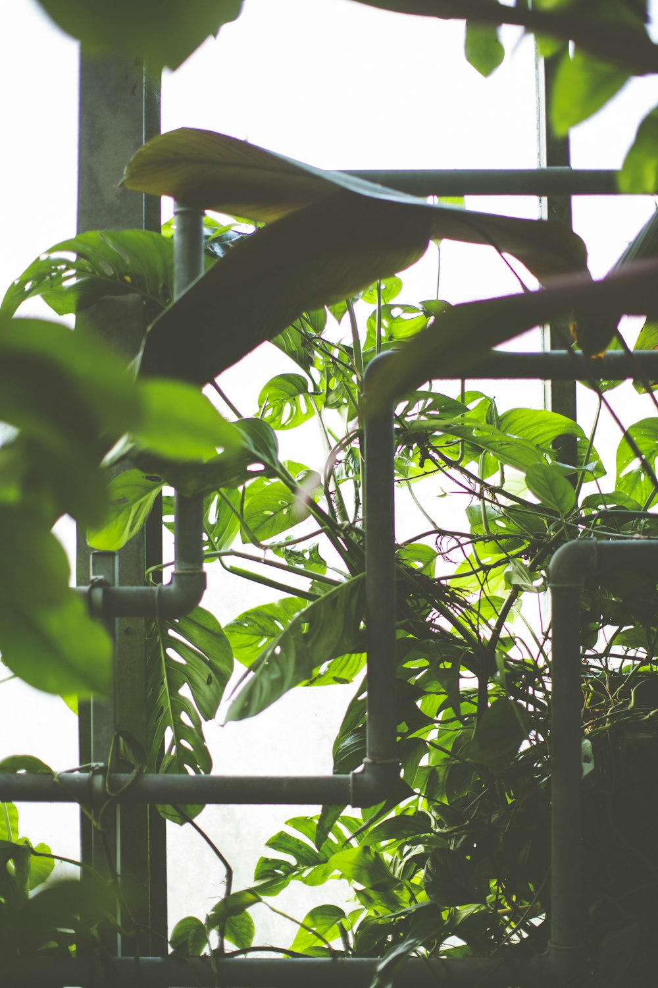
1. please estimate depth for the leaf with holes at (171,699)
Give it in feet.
5.2 feet
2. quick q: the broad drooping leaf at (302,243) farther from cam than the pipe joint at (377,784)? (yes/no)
no
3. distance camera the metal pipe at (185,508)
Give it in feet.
4.4 feet
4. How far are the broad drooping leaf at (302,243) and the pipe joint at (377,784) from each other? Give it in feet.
2.4 feet
